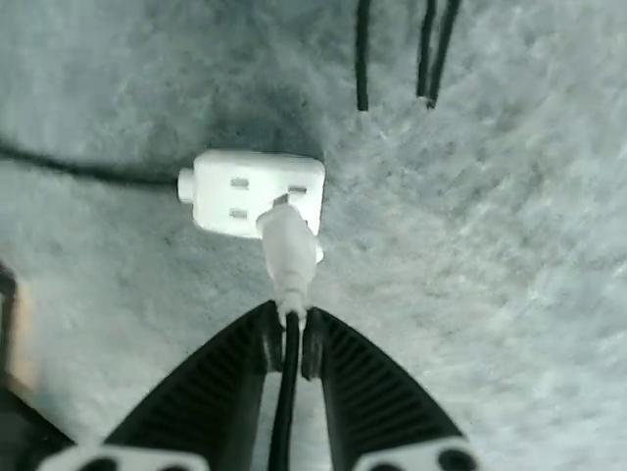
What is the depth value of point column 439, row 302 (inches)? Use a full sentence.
The picture puts point column 439, row 302 at a depth of 7.8 in.
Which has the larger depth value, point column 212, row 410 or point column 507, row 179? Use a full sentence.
Looking at point column 212, row 410 and point column 507, row 179, the one further back is point column 507, row 179.
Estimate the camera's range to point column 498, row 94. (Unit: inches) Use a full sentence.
Point column 498, row 94 is at a depth of 6.8 in.
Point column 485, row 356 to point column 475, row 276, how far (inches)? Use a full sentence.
Measured point to point, point column 485, row 356 and point column 475, row 276 are 1.7 in apart.
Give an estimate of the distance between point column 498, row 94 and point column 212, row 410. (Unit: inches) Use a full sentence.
From point column 498, row 94 to point column 212, row 410 it is 6.0 in.
